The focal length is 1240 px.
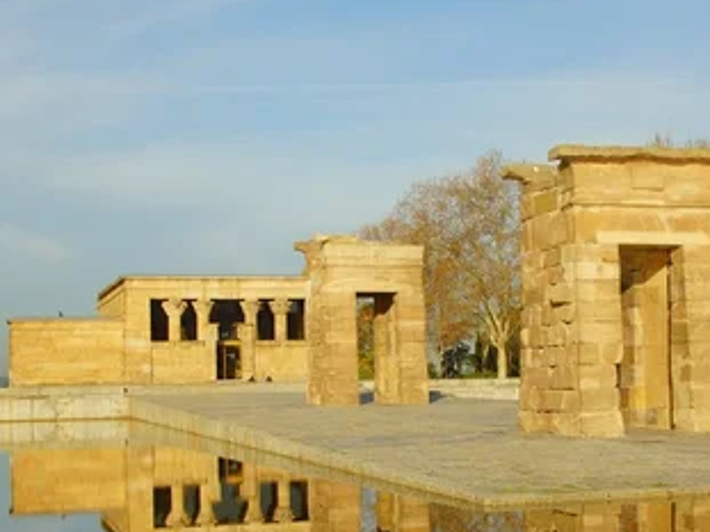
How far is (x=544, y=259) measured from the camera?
16921mm

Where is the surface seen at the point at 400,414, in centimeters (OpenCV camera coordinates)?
(85, 278, 2310)

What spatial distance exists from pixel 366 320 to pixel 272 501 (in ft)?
158

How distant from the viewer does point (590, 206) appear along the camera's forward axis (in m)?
16.1

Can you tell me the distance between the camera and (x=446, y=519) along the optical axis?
933 cm

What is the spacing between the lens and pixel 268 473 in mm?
14905

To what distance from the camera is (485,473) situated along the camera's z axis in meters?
11.3

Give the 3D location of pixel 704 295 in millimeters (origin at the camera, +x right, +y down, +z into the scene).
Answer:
(4797, 401, 16735)

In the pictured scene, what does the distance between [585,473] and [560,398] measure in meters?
5.31

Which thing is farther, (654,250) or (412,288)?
(412,288)

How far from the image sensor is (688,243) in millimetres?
16568

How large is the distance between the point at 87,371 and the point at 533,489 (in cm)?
4282

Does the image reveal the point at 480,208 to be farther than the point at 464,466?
Yes

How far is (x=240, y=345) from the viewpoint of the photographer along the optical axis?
52908 millimetres

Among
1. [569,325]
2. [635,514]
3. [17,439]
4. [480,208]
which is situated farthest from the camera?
[480,208]

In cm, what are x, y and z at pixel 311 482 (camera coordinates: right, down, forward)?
(-46, 232, 1325)

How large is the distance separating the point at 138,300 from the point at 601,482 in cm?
4169

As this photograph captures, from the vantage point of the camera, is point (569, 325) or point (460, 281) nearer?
point (569, 325)

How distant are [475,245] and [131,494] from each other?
1358 inches

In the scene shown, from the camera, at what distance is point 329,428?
19.2 metres

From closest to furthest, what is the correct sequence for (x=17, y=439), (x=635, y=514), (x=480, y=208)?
(x=635, y=514) → (x=17, y=439) → (x=480, y=208)

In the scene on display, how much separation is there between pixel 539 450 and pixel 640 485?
359 cm

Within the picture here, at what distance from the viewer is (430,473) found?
450 inches
